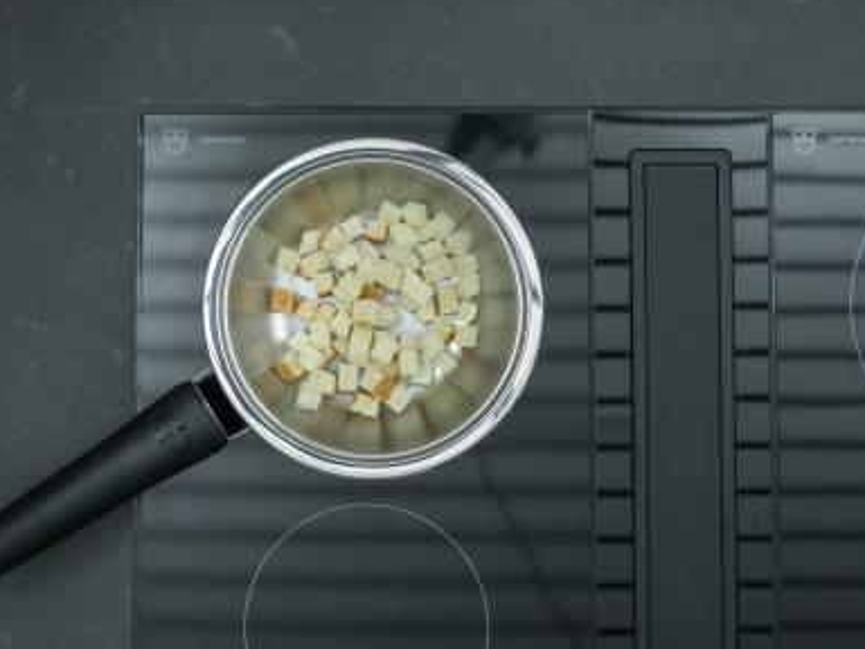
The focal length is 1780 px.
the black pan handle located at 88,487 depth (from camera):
97 centimeters
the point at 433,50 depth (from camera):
111 centimeters
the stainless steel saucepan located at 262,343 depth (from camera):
101 centimeters
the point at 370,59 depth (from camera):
111 centimeters
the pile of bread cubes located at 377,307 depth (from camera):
101 centimeters
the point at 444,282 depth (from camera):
102 centimeters
